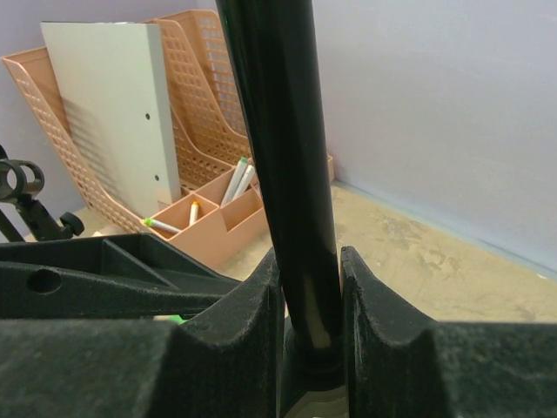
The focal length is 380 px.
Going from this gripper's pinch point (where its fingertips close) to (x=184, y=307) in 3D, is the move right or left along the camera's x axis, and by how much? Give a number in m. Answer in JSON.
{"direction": "left", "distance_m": 0.049}

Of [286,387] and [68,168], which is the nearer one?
[286,387]

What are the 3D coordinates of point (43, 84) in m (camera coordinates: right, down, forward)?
(-0.351, -0.188, 0.608)

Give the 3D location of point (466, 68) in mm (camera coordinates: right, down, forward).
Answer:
(226, -170, 436)

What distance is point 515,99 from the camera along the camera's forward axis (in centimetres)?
40.8

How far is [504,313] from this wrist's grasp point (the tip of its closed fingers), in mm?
372

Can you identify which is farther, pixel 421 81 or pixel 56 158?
pixel 56 158

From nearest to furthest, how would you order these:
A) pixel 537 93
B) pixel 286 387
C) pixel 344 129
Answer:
1. pixel 286 387
2. pixel 537 93
3. pixel 344 129

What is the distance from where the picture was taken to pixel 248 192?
1.918 ft

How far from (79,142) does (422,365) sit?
69.9 centimetres

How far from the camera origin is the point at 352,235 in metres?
0.560

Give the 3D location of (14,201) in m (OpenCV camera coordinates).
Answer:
(-0.239, -0.006, 0.368)

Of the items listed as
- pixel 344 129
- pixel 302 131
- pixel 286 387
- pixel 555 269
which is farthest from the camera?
pixel 344 129

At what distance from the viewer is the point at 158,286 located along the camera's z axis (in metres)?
0.154

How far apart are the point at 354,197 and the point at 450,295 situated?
0.244 m

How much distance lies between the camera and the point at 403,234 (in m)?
0.541

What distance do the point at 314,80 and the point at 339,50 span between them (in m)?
0.531

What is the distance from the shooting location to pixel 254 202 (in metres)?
0.592

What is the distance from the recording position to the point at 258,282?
4.12 inches

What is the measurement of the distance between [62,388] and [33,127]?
77.3 centimetres

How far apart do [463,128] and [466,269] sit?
0.184 meters

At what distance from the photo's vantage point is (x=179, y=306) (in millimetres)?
147

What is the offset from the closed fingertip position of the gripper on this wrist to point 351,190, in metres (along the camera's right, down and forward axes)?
(0.118, -0.051, 0.526)

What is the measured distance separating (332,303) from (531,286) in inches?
17.12

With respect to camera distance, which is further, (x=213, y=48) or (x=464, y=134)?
(x=213, y=48)

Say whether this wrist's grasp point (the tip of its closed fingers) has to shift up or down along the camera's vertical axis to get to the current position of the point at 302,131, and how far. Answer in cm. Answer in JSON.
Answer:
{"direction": "up", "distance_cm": 3.5}

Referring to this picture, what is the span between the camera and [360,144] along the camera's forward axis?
61.9cm
